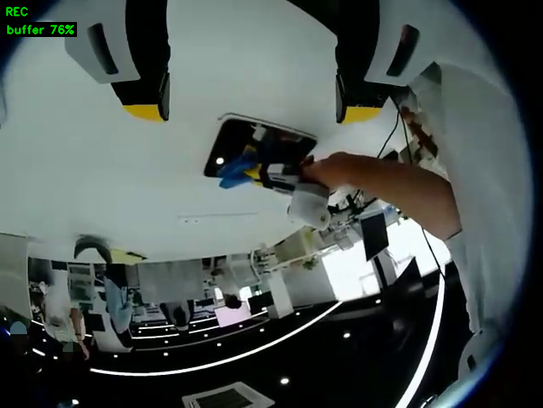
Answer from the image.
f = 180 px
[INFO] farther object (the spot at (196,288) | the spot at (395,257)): spot at (395,257)
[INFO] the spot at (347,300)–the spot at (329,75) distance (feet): 19.1
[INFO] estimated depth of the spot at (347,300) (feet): 14.2
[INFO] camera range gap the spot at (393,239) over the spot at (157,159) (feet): 10.2
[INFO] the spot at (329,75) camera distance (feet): 0.8
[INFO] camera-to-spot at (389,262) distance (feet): 11.1
